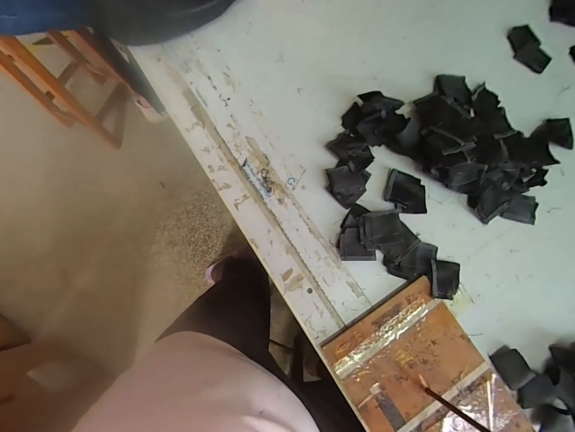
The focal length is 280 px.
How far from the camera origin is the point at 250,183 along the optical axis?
426 millimetres

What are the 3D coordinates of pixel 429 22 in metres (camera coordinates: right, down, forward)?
(0.251, -0.342, 0.487)

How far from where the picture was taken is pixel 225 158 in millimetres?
433

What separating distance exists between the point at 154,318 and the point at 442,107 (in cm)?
116.9

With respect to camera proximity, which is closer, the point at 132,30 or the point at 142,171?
the point at 132,30

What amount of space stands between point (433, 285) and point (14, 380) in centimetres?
117.7

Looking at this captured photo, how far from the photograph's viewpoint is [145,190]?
1206 mm

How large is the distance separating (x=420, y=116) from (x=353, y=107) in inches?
4.08

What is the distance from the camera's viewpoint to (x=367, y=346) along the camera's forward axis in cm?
37.0

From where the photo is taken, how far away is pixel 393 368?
1.200 feet

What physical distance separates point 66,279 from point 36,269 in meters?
0.13

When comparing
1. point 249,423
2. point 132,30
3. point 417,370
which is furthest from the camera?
point 132,30

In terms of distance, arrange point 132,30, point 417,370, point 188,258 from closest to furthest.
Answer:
point 417,370, point 132,30, point 188,258

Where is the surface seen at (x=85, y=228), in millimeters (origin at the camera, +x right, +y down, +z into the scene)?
(-873, 54, 1190)

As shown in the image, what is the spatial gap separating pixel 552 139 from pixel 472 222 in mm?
200

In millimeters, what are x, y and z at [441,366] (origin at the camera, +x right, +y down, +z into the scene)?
(206, 200, 367)

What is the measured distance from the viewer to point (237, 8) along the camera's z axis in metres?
0.49

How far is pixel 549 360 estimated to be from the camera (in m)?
0.38

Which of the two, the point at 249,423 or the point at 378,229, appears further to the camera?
the point at 378,229

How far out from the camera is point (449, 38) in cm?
48.9

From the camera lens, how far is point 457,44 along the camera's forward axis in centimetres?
48.6

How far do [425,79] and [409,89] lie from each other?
0.05 m

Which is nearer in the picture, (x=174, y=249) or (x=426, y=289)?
(x=426, y=289)
